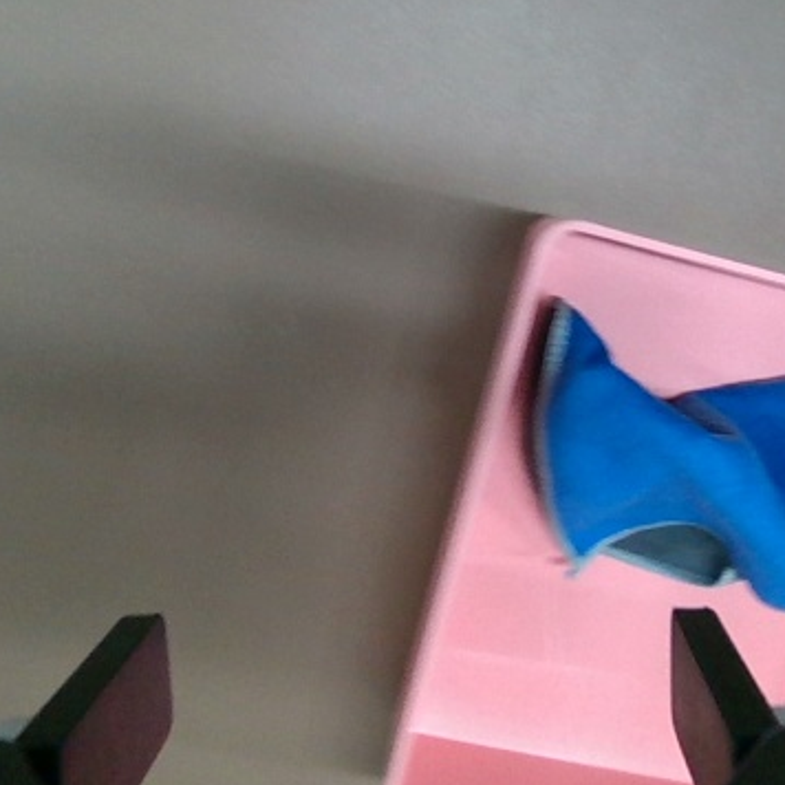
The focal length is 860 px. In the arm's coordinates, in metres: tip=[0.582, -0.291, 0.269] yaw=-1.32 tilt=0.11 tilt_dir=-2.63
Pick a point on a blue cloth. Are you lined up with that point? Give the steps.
Blue cloth: pixel (706, 486)
Going straight down, the gripper lands at: (436, 315)
Offset right in the image: about 0.115 m
Offset up in the image: about -0.060 m
Image right, in the arm's axes = (cos(yaw), sin(yaw)) = (cos(-1.32), sin(-1.32)) = (0.248, -0.969)
Image up, in the arm's axes = (-sin(yaw), cos(yaw)) = (0.969, 0.248)
Move = offset right * image right + offset up * image up = 0.115 * (0.248, -0.969) + (-0.060) * (0.969, 0.248) = (-0.030, -0.126) m
Goal = tip + move = (0.582, -0.291) + (-0.030, -0.126) = (0.552, -0.417) m
Length of the move = sqrt((-0.030)^2 + (-0.126)^2) = 0.130 m
Lined up (within 0.02 m)? 0.130 >= 0.02, so no
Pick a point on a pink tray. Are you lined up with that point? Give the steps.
Pink tray: pixel (534, 733)
Going straight down, the gripper lands at: (436, 315)
Offset right in the image: about 0.049 m
Offset up in the image: about -0.246 m
Image right, in the arm's axes = (cos(yaw), sin(yaw)) = (cos(-1.32), sin(-1.32)) = (0.248, -0.969)
Image up, in the arm's axes = (-sin(yaw), cos(yaw)) = (0.969, 0.248)
Move = offset right * image right + offset up * image up = 0.049 * (0.248, -0.969) + (-0.246) * (0.969, 0.248) = (-0.226, -0.108) m
Goal = tip + move = (0.582, -0.291) + (-0.226, -0.108) = (0.356, -0.399) m
Length of the move = sqrt((-0.226)^2 + (-0.108)^2) = 0.250 m
Lined up (within 0.02 m)? 0.250 >= 0.02, so no
